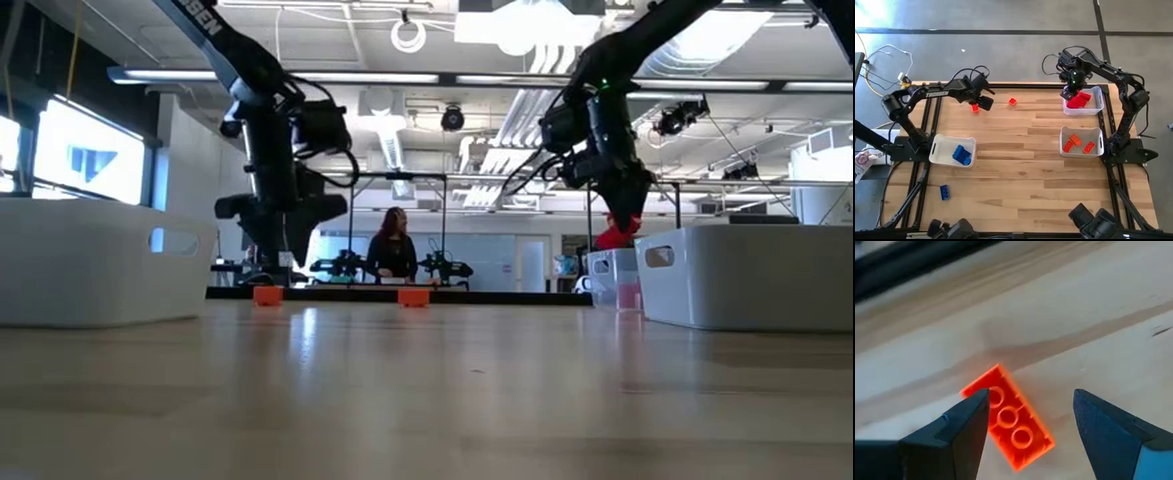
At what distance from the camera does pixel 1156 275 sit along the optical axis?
0.496 ft

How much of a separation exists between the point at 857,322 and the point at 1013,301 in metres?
0.12

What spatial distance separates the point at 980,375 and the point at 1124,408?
10.7 cm

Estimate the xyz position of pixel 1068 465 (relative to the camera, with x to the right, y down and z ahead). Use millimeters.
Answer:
(40, 76, 154)

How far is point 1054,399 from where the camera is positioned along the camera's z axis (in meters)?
0.16

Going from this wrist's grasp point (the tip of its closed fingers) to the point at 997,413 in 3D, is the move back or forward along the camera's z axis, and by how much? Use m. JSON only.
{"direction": "forward", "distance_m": 0.032}

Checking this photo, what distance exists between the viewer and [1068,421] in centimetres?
15.5

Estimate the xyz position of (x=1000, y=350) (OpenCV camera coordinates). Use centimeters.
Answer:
(-1.0, -0.8, 15.9)

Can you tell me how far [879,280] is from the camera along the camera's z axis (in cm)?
15.1

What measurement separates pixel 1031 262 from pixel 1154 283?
0.293 feet

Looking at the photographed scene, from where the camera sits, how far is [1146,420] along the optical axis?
0.493 ft

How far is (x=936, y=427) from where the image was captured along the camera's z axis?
0.219 feet

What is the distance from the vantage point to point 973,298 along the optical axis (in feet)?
0.53

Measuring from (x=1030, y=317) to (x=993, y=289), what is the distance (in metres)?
0.04

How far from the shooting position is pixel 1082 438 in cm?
9.5

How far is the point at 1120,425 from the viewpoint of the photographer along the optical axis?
0.07 m

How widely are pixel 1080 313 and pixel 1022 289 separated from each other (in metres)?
0.05

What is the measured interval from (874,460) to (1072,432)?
0.460ft

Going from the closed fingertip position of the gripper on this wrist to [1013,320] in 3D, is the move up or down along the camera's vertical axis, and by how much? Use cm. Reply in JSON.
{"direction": "up", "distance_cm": 4.9}

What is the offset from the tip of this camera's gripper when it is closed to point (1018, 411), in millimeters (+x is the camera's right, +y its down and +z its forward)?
(-8, 14, 31)

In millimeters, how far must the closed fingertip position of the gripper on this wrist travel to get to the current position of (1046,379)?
49

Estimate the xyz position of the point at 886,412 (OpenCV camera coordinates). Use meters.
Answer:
(-0.099, 0.040, 0.165)
